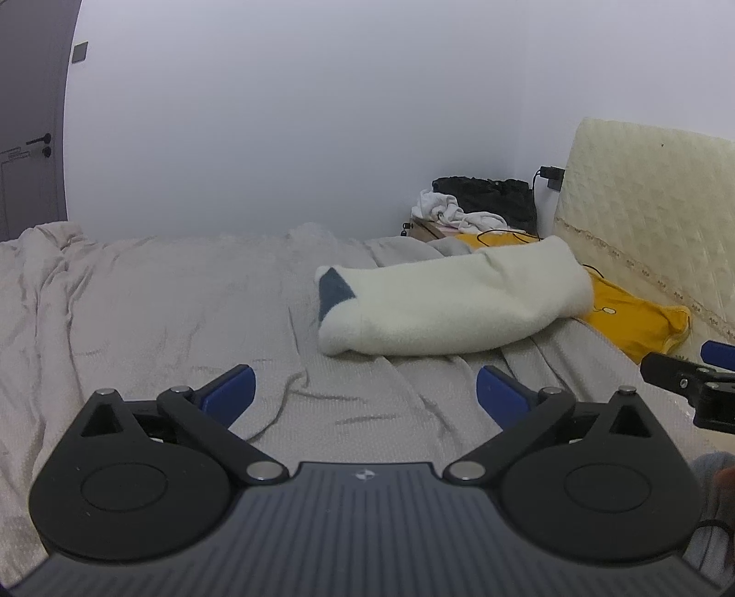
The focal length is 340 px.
what depth is pixel (127, 262) at 769 millimeters
Which one is more in the foreground, pixel (181, 145) or pixel (286, 363)? pixel (286, 363)
Depth of pixel (422, 426) from the viewer? 401 millimeters
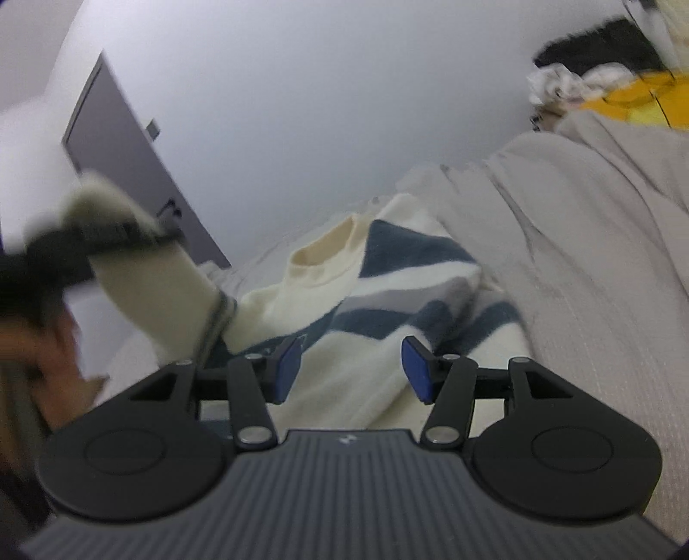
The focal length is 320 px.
what depth is pixel (495, 19) at 688 millimeters
Which one is more in the foreground, pixel (529, 490) or pixel (392, 297)? pixel (529, 490)
Depth of pixel (197, 66) from the viewer? 1053 millimeters
